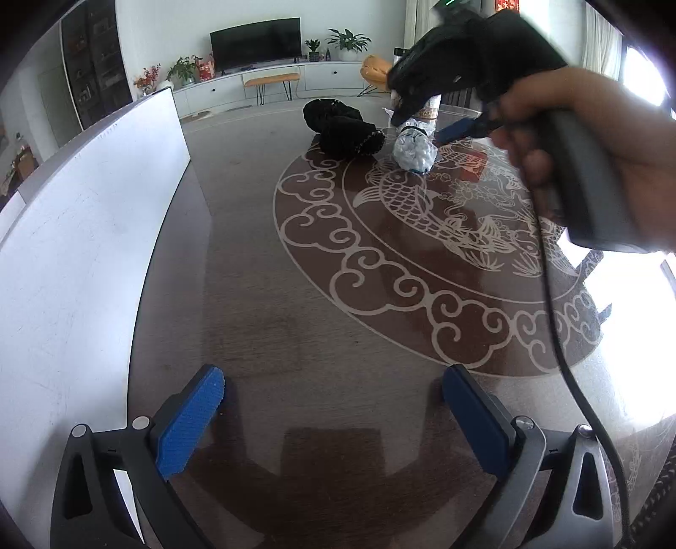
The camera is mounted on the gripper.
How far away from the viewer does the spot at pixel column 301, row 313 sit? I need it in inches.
5.2 in
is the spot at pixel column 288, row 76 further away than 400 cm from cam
no
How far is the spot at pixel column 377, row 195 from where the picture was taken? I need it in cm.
19.2 cm
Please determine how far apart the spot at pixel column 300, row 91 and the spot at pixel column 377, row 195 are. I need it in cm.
268.4 cm
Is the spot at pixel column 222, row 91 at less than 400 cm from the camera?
yes
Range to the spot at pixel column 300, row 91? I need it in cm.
202.2 cm
